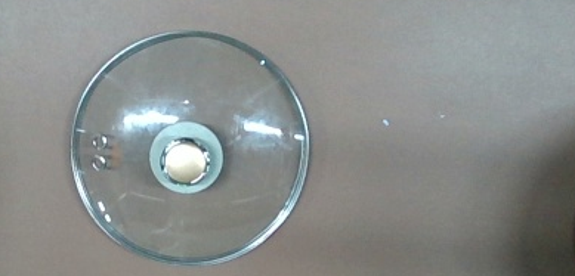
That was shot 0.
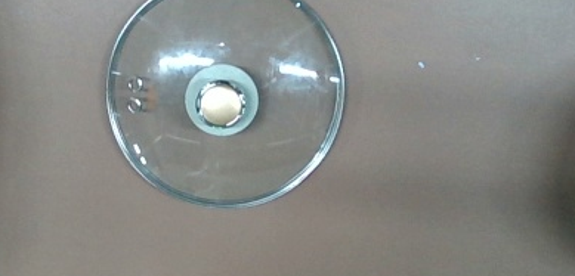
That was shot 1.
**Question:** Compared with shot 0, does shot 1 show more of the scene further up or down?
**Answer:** Down

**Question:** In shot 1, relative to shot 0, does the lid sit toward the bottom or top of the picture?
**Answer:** Top

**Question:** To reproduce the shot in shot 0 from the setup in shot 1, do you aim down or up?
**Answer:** Up

